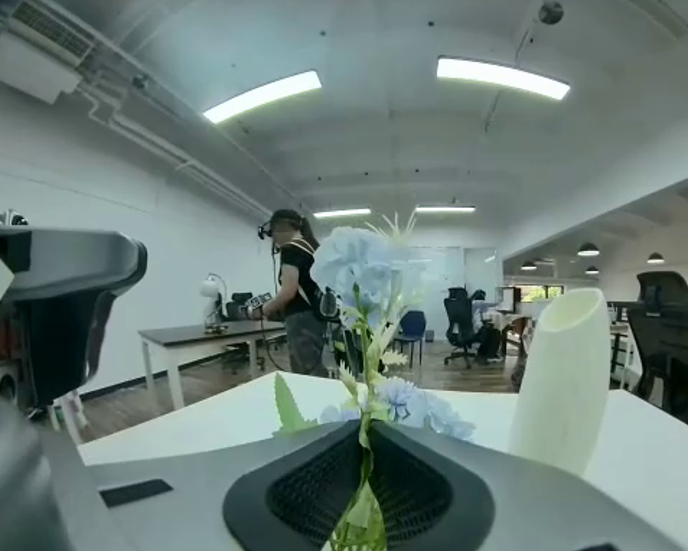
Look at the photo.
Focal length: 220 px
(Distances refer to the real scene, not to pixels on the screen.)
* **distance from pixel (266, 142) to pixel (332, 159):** 124 centimeters
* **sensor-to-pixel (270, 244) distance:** 519 centimeters
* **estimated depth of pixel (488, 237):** 473 centimeters
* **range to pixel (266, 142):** 351 centimeters
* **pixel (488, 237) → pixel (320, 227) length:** 424 centimeters
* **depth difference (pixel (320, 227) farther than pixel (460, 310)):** 287 centimeters
